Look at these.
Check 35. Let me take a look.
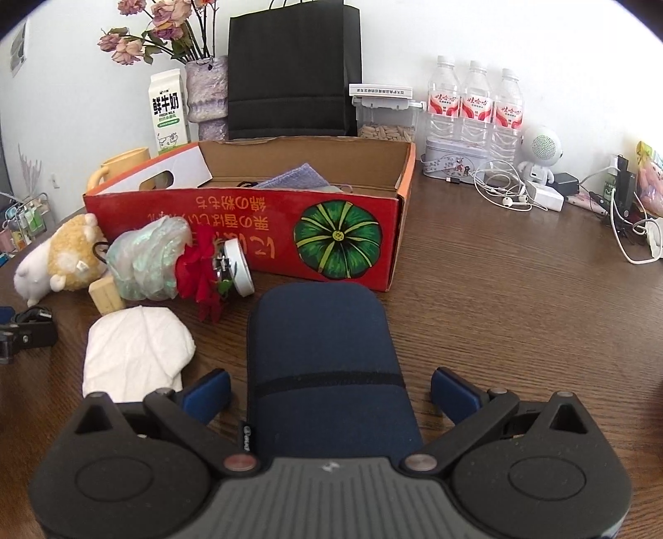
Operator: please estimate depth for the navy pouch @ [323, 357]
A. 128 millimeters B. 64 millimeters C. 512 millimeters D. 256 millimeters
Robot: A. 128 millimeters
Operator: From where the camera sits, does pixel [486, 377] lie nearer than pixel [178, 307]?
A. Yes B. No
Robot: A. Yes
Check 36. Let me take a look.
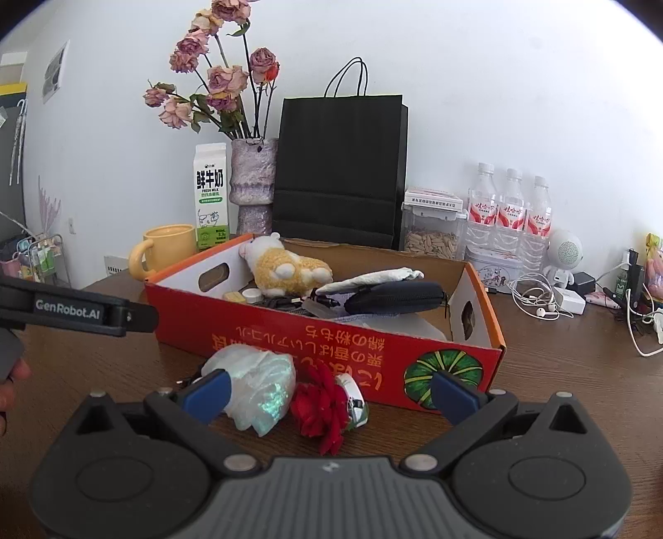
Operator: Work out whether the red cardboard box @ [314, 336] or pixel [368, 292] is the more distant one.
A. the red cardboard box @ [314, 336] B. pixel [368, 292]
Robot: B. pixel [368, 292]
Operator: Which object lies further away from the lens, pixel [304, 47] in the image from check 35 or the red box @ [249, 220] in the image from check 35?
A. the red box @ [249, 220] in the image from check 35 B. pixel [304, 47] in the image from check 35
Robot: B. pixel [304, 47] in the image from check 35
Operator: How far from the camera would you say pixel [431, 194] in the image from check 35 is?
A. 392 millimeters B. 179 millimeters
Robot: A. 392 millimeters
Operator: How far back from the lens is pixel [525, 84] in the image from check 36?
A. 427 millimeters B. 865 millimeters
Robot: A. 427 millimeters
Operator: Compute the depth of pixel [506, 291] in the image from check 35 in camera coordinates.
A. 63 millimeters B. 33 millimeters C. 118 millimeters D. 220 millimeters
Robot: D. 220 millimeters
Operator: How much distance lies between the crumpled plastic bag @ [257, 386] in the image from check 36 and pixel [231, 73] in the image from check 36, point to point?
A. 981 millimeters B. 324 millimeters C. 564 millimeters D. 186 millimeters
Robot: C. 564 millimeters
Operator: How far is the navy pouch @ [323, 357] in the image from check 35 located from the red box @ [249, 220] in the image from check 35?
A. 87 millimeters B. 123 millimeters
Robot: B. 123 millimeters
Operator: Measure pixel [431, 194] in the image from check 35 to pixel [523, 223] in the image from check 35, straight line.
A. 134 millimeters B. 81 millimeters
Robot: A. 134 millimeters
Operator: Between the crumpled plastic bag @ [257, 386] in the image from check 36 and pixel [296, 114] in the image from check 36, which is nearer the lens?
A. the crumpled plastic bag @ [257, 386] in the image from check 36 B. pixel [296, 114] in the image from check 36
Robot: A. the crumpled plastic bag @ [257, 386] in the image from check 36
